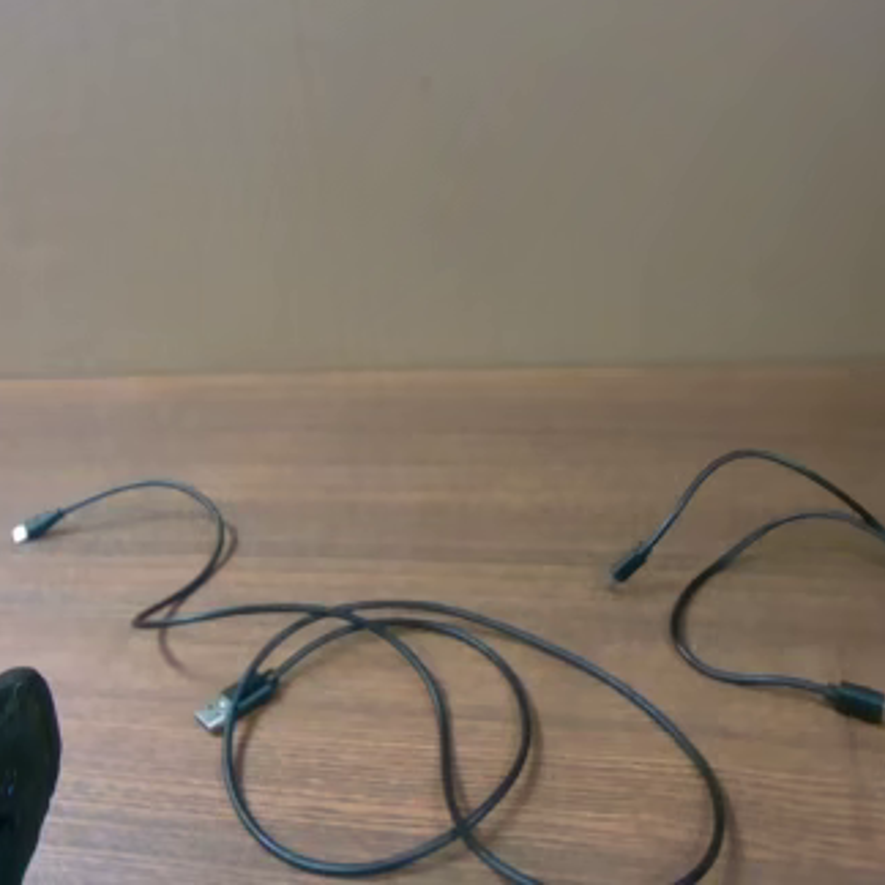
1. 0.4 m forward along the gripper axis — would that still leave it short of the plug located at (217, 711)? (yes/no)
No.
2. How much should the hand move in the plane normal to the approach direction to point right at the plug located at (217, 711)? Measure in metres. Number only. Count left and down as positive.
[0.111, 0.193]
